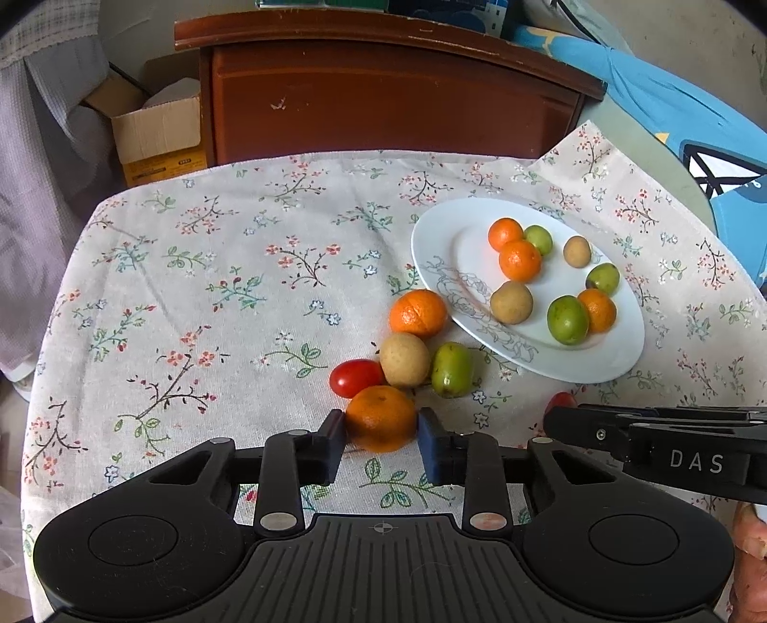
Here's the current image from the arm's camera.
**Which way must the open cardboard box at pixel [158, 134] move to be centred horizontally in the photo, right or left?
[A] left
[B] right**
[B] right

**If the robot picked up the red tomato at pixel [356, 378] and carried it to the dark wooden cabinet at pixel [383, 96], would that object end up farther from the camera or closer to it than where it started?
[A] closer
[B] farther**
[B] farther

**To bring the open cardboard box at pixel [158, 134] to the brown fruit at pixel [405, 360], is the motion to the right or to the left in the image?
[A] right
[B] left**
[A] right

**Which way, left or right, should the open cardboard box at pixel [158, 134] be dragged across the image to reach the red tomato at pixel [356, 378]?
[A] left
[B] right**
[B] right

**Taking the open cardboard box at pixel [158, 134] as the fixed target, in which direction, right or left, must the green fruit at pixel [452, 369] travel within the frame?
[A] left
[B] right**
[A] left

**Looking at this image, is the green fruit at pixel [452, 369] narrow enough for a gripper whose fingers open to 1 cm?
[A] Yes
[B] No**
[B] No

